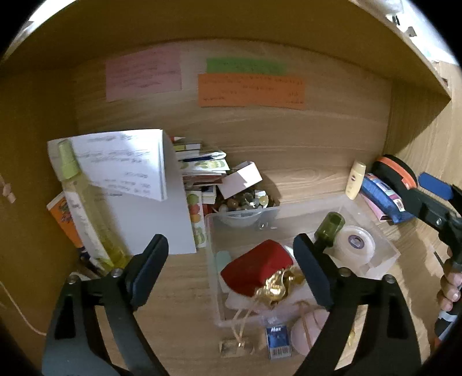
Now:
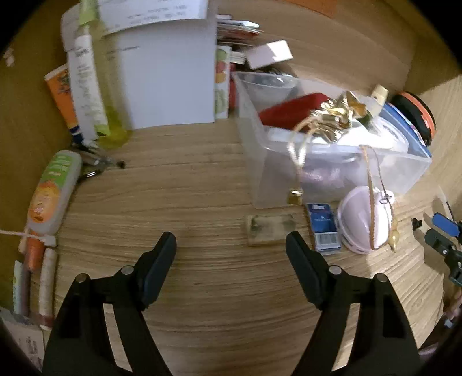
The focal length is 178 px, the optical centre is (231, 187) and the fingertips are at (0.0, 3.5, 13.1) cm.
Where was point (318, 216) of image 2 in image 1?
[274, 336]
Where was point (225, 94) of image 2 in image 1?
[203, 229]
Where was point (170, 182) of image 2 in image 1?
[166, 312]
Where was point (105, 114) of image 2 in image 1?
[107, 253]
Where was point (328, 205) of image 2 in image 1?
[285, 325]
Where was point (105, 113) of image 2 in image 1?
[106, 252]
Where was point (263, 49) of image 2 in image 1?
[233, 177]
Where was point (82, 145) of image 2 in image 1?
[90, 263]
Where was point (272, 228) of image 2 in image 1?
[236, 349]
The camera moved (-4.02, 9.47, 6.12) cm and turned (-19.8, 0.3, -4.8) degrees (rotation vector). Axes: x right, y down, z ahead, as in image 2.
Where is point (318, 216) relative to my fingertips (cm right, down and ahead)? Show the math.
Match in image 1: (274, 336)
Lens distortion: noticeable, but triangulation still works here
With the camera's turn undone = (274, 336) rotated by (19.8, -0.3, 4.8) degrees = (257, 254)
Shift in x = 257 − 318 = -61 px
Pixels from centre = 257 − 231 = 26 px
Depth = (focal length × move right − pixels from centre × move ahead) / shift = (178 × (-4.02) − 26 × 6.12) / (-61) = (-715.56 − 159.12) / (-61) = -874.68 / (-61) = 14.3 cm
Right of the camera ≈ 7.7 cm
Down from the camera ≈ 2.6 cm
Offset = (right, down, depth) − fingertips = (7.7, 2.6, 14.3) − (0.0, 3.5, 13.1) = (7.7, -0.9, 1.2) cm
Between the fingers? no
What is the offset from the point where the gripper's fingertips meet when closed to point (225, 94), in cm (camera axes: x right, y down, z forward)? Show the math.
Match in image 1: (203, 229)
Lens distortion: too large to triangulate
Depth ≈ 22.2 cm
Right of the camera ≈ -0.7 cm
Down from the camera ≈ -12.8 cm
Offset = (right, down, depth) − fingertips = (-0.7, -12.8, 22.2) − (0.0, 3.5, 13.1) = (-0.7, -16.3, 9.1) cm
Between the fingers? no
